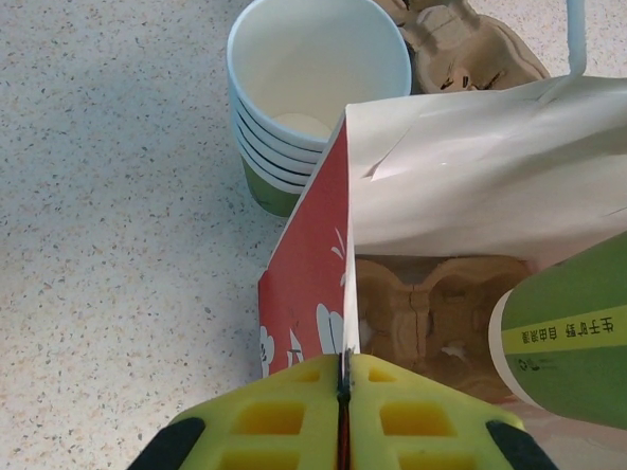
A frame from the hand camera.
With col = 1 - int(2 * x / width), which index would the cup located at column 593, row 342 get, column 1 or column 0? column 0
Suppose a half-photo thumbnail must exclude the part of the bag located at column 498, row 174. Which half, left or right, should it show? left
